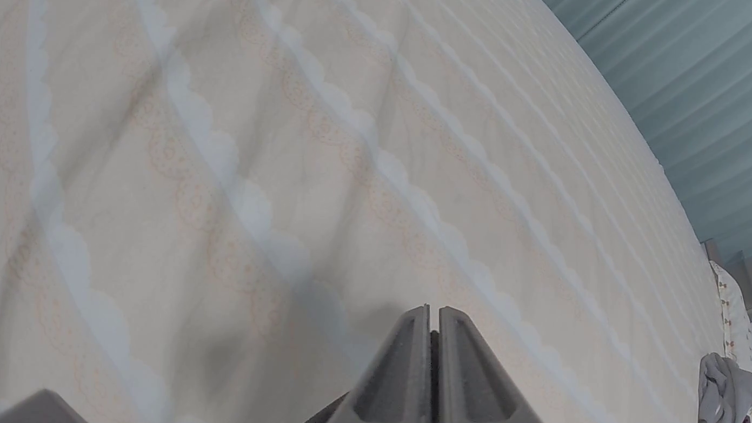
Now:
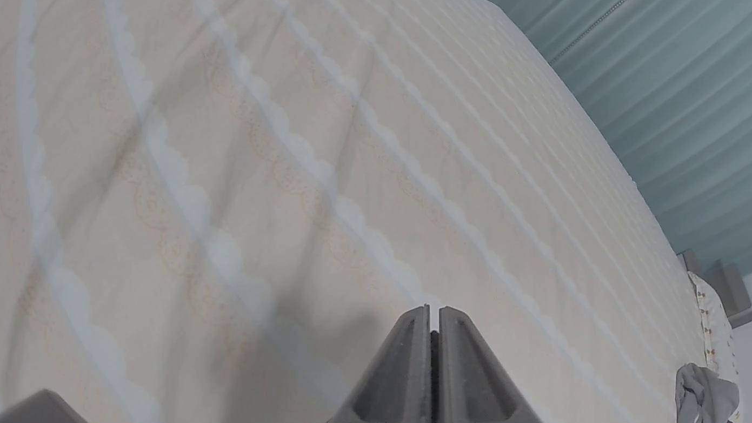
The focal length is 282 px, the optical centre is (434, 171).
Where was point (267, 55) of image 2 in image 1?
[299, 6]
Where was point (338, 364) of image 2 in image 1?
[380, 337]
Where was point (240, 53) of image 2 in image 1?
[270, 3]
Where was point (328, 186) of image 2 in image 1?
[368, 139]
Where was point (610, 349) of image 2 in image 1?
[644, 330]
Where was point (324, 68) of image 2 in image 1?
[358, 23]
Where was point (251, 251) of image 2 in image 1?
[283, 205]
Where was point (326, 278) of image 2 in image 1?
[367, 239]
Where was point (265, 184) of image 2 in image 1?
[299, 134]
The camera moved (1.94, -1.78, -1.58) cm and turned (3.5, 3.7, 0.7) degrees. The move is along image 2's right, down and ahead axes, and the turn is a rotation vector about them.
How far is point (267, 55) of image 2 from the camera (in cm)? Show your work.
Same point in image 1: (299, 6)
Lens distortion: too large to triangulate
Estimated depth ≈ 19.7 cm
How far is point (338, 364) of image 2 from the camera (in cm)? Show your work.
Same point in image 1: (380, 337)
Lens distortion: too large to triangulate
Estimated depth ≈ 12.6 cm
